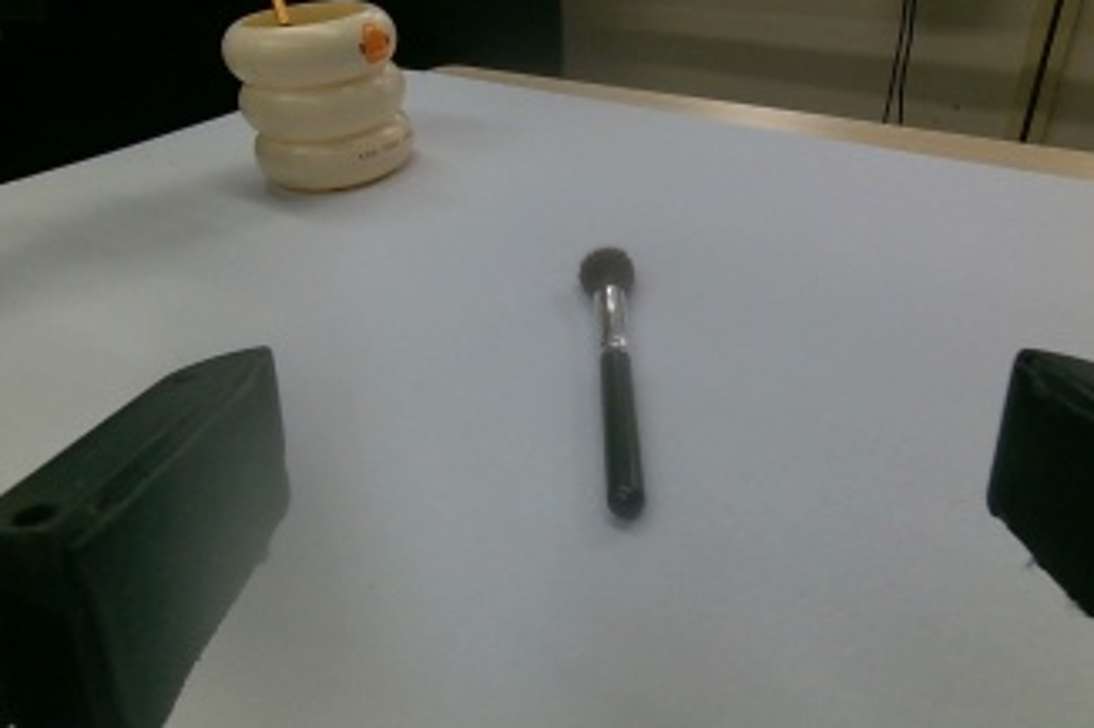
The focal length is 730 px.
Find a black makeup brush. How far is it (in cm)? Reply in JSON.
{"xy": [609, 270], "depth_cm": 32.0}
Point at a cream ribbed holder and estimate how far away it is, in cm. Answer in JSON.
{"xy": [320, 92], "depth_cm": 42.3}
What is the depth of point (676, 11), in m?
1.633
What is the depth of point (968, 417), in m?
0.244
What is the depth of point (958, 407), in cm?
24.9
